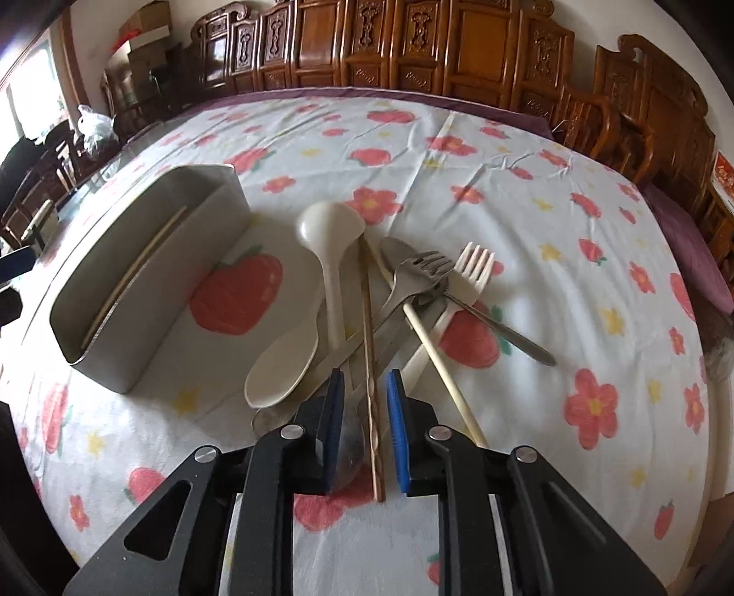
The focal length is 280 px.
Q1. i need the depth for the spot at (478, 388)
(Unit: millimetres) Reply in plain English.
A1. Around 151 millimeters.

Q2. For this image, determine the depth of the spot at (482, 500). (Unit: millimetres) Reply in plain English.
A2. I'd estimate 52 millimeters.

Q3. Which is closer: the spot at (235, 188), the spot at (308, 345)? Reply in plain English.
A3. The spot at (308, 345) is closer.

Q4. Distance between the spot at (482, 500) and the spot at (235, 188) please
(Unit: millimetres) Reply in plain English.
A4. Approximately 248 millimeters.

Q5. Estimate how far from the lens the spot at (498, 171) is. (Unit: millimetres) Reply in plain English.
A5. Depth: 282 millimeters.

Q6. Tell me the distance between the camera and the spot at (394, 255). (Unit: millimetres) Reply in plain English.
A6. I'd estimate 197 millimeters.

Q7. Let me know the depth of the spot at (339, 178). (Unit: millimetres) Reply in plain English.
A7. Looks like 271 millimeters.

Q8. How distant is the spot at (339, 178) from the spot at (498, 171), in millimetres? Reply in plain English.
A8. 190 millimeters

